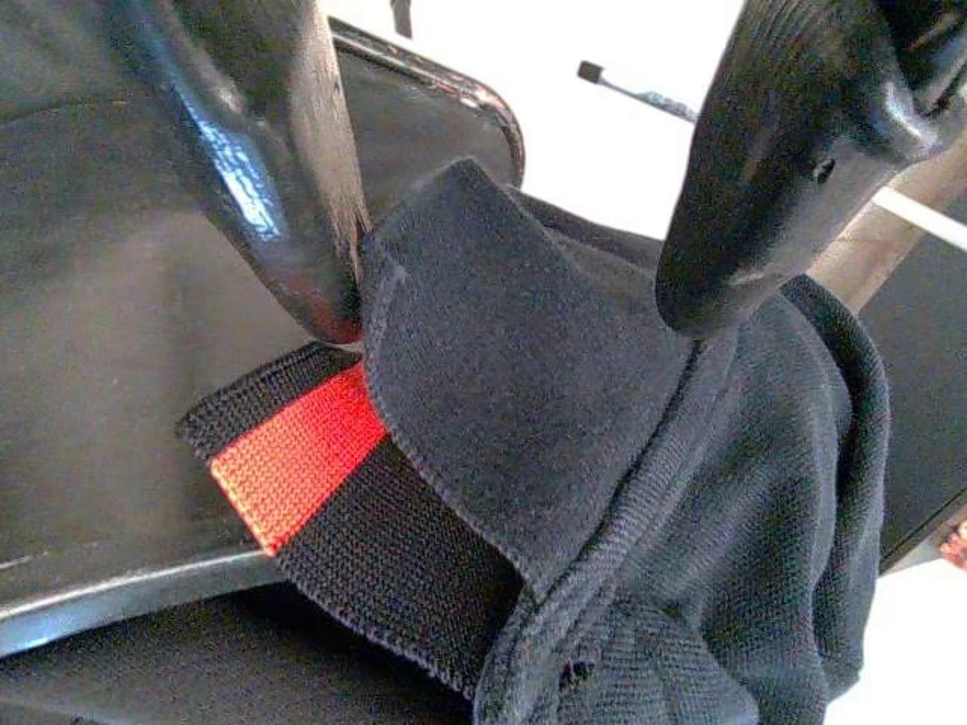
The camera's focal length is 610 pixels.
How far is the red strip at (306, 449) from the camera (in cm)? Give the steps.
True size ≈ 1.4 cm
Endpoints: (281, 411), (334, 490)
Apparent size = √((334 − 281)² + (490 − 411)²) = 95 px
Distance from the camera = focal length × true size / apparent size = 610 × 1.4 / 95 = 9.0 cm
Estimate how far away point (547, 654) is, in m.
0.08
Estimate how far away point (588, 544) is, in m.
0.09
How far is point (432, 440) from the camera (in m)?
0.09
